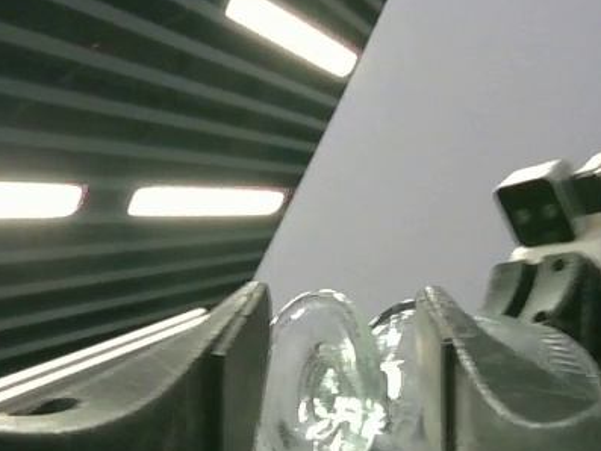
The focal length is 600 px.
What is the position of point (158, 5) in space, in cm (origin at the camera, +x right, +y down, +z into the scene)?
(-45.2, -70.8, 196.5)

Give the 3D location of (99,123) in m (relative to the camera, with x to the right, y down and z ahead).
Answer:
(-0.661, -0.339, 2.051)

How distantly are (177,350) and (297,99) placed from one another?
2896mm

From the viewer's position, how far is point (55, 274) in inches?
90.01

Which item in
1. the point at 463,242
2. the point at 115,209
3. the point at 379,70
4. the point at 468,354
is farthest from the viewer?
the point at 115,209

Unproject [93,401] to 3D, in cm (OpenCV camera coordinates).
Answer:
(-2.6, 2.2, 7.9)

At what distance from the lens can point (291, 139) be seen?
10.084ft

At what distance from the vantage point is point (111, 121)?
82.20 inches

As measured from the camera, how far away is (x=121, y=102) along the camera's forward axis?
2059 millimetres

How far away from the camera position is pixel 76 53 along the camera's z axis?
1803mm

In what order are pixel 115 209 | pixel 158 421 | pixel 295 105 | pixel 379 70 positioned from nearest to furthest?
pixel 158 421 → pixel 379 70 → pixel 115 209 → pixel 295 105

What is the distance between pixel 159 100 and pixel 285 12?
666 millimetres

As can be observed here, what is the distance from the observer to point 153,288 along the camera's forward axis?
282.9 centimetres

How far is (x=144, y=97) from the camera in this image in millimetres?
2146

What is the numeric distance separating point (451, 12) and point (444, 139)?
166 mm

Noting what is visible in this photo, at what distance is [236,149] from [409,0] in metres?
1.99

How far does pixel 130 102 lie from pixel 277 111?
886mm

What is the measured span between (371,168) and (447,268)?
0.17m

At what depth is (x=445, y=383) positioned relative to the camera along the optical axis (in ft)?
0.27

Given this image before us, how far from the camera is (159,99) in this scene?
2.20m

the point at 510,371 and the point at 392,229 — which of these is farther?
the point at 392,229

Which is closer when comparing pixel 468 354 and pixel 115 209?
pixel 468 354
